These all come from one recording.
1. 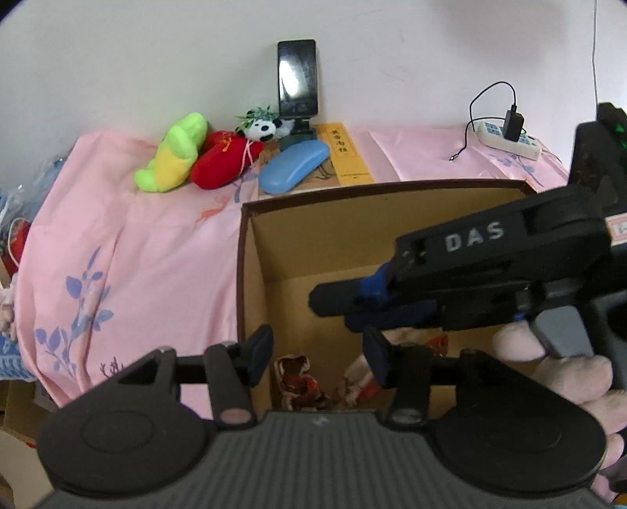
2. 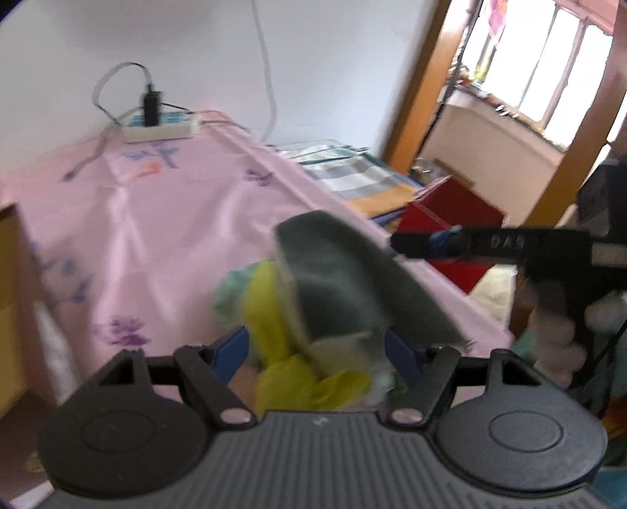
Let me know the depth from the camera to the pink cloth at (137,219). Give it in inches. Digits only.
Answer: 12.6
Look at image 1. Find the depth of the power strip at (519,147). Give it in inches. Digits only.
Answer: 21.1
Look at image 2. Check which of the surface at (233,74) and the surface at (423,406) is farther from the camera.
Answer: surface at (233,74)
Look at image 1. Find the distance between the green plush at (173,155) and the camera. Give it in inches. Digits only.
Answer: 16.3
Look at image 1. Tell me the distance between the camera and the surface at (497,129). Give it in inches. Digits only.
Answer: 22.2
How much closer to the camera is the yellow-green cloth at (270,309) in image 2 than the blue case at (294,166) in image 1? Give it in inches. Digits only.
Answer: 7.9
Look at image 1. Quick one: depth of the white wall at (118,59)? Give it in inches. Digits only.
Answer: 14.7
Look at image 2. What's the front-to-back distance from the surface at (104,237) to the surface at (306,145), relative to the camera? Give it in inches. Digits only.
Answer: 24.2
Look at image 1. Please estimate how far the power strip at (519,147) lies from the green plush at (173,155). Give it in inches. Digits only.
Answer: 28.5
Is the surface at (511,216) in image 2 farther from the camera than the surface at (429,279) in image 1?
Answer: yes
